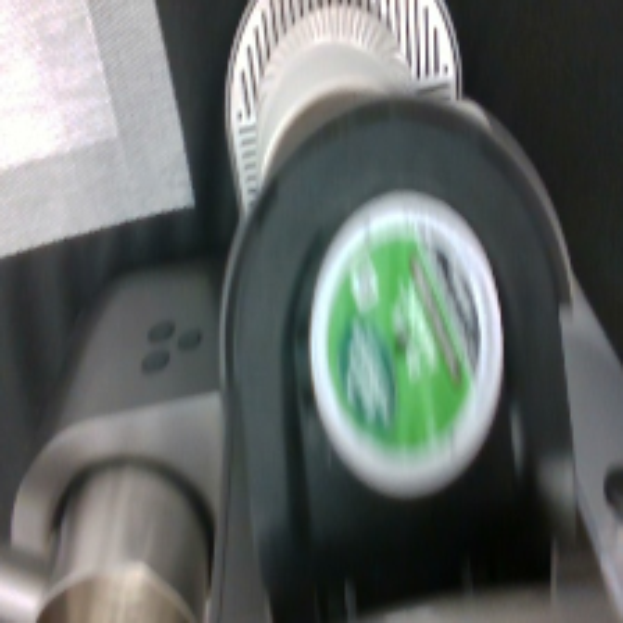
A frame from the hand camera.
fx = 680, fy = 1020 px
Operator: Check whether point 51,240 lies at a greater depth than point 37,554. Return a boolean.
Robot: true
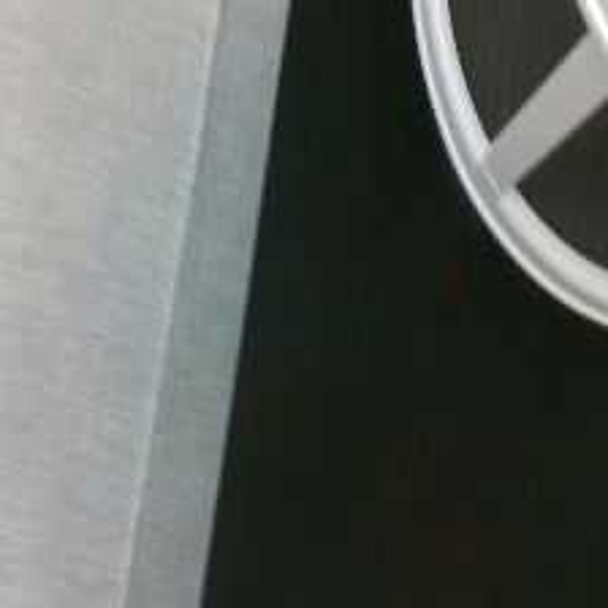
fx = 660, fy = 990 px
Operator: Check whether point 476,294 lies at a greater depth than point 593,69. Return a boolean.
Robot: true
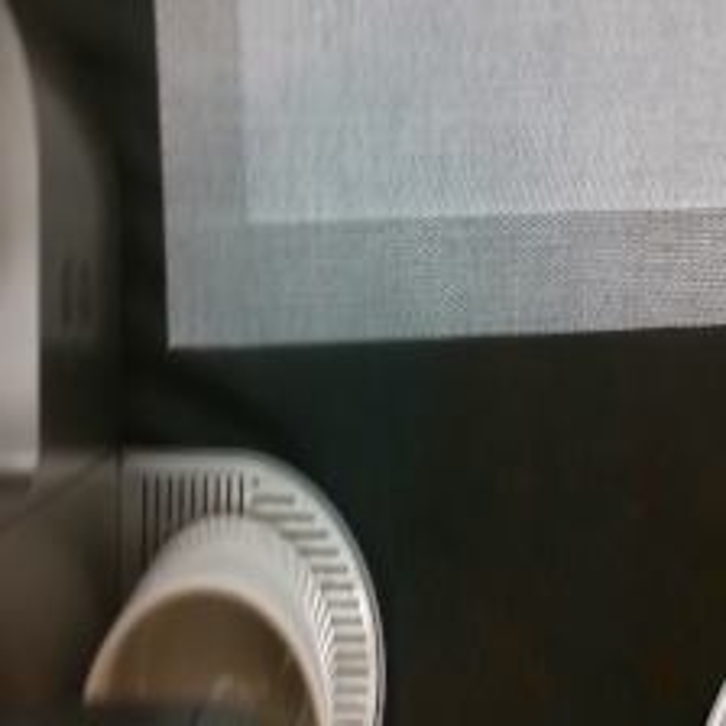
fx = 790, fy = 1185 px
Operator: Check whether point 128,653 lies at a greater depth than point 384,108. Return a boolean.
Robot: false
